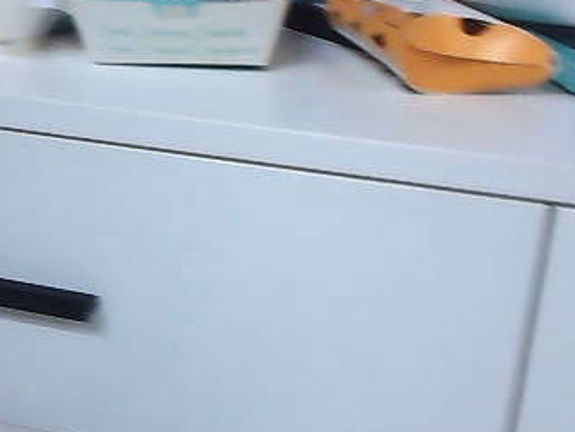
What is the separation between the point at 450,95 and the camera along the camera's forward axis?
1.521 ft

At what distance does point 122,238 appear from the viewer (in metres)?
0.433

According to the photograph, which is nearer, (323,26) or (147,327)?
(147,327)

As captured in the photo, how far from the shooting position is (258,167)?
0.399 metres

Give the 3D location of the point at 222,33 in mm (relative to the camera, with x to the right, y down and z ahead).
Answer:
(-38, -108, 483)

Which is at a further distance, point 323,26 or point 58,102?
point 323,26

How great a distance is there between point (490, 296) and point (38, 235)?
23.8cm

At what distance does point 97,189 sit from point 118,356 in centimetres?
9.9

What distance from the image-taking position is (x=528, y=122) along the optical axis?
0.422m

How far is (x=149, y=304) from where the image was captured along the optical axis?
1.454ft

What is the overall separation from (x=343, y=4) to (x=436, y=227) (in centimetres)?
21.7

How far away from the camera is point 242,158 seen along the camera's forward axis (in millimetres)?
401

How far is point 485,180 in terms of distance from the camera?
0.375m

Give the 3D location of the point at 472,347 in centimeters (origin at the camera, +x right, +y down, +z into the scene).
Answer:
(9.0, 6.4, 40.4)

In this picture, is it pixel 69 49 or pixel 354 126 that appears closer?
pixel 354 126

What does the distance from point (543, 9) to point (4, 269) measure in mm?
398

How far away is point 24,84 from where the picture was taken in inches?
17.43

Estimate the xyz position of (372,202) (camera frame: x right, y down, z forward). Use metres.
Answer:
(0.040, -0.006, 0.390)

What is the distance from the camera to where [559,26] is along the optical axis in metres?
0.588

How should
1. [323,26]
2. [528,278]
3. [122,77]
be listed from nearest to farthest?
[528,278]
[122,77]
[323,26]

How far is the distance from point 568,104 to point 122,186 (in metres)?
0.248

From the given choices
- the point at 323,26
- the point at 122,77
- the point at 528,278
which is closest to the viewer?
the point at 528,278
